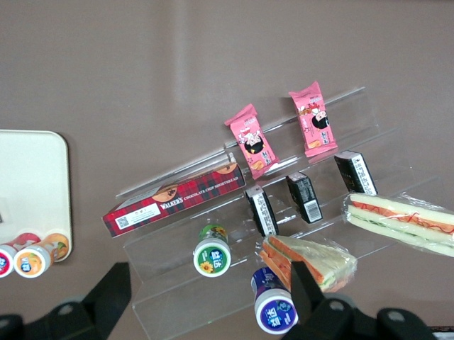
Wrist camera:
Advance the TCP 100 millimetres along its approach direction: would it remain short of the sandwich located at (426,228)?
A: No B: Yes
B
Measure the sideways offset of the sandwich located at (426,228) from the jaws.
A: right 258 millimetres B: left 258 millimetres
A
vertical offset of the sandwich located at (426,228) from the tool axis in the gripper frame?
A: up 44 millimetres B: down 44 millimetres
B
